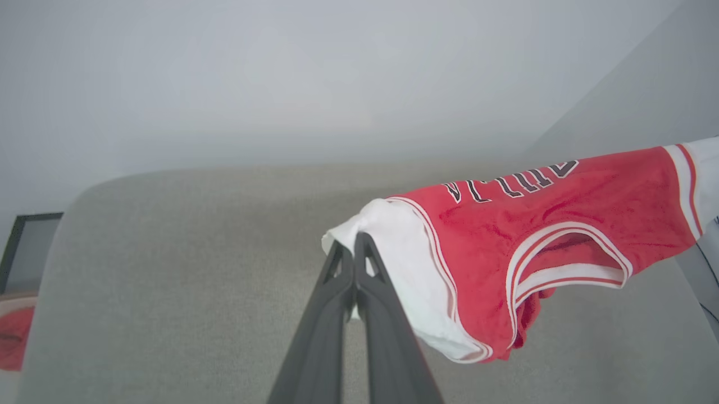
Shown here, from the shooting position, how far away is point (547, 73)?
1.820 ft

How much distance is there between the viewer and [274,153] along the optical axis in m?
0.61

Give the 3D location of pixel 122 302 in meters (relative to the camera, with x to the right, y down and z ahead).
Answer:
(-0.276, 0.102, 0.304)

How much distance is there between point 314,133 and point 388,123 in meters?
0.16

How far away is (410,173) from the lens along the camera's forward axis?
0.50 meters

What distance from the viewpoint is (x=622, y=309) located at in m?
0.47

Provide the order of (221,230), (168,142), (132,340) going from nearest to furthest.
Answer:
(132,340)
(221,230)
(168,142)

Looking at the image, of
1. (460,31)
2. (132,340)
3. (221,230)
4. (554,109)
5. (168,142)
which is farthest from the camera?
(554,109)

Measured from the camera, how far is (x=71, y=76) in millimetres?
380

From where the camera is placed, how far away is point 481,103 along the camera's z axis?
60.0 centimetres

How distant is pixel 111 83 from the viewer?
15.88 inches

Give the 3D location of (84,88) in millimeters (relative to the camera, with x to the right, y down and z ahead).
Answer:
(-432, -195, 400)

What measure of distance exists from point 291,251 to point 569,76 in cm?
67.3

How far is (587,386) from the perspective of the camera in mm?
394

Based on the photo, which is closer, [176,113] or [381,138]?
[176,113]

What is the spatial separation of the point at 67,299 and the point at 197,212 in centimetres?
17.0

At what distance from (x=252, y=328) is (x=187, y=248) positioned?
133 millimetres

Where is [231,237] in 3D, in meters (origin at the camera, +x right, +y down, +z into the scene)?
(-0.175, 0.031, 0.364)

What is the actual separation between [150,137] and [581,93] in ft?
3.07

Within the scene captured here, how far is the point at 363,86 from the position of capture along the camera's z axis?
1.651ft

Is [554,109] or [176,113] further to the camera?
[554,109]

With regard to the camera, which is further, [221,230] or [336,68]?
[336,68]

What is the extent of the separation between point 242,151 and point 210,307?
37.1cm
